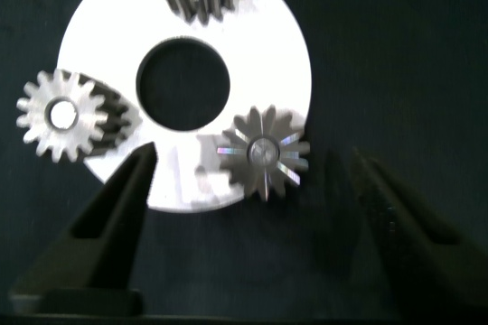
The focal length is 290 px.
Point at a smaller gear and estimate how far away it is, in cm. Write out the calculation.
Position in the image: (261, 162)
Endpoints: (237, 116), (285, 181)
Size in pixels = sqrt((285 - 237)**2 + (181 - 116)**2) = 81 px
Real size ~ 3.7 cm
Depth = focal length * real size / size in pixels = 290 * 3.7 / 81 = 13.2 cm
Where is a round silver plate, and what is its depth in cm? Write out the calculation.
Position in the image: (117, 30)
Endpoints: (184, 21), (184, 211)
Size in pixels = 211 - 21 = 190 px
Real size ~ 10.5 cm
Depth = focal length * real size / size in pixels = 290 * 10.5 / 190 = 16.0 cm
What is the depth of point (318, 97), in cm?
16.5
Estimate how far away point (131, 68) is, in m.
0.16
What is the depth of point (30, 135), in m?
0.13
